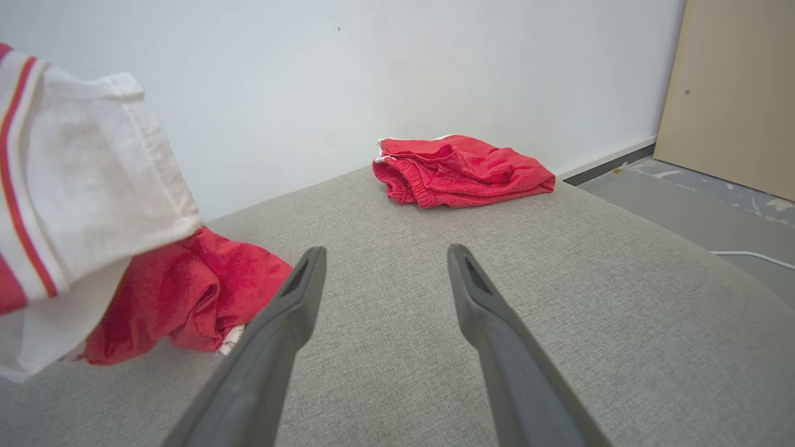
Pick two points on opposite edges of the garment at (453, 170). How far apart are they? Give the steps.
Real span ≈ 18.8 cm
Edge pixels: (375, 175), (543, 166)
Apparent span = √((543 − 375)² + (175 − 166)²) = 168 px
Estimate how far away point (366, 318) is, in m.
0.220
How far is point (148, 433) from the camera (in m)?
0.183
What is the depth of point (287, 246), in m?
0.313
